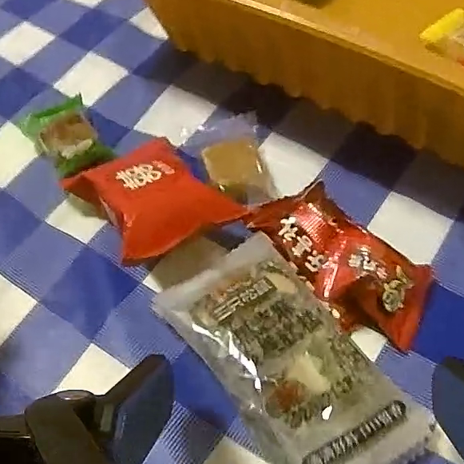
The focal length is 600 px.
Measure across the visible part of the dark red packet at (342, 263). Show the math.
Actual size ≈ 6.7 cm
Opposite edges: (266, 203), (418, 324)
Size in pixels = √((418 − 266)² + (324 − 203)²) = 194 px
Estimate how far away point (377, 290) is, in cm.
18.5
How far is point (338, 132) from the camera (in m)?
0.246
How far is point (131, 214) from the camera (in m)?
0.185
